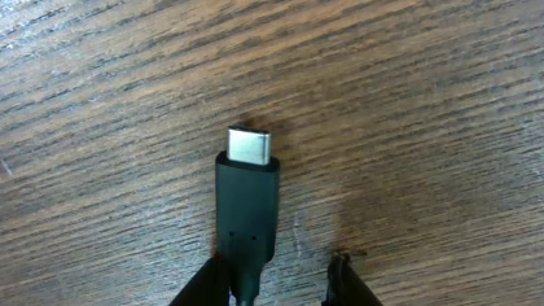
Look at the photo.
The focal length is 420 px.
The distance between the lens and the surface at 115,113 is 82 millimeters.
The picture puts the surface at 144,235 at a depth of 95 millimeters.
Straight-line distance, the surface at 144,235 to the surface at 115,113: 29 millimeters.
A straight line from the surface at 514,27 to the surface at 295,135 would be 43 millimeters long.
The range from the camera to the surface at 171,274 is 100 millimeters.
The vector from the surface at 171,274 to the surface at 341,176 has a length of 46 millimeters.
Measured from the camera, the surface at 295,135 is 82 millimeters away.
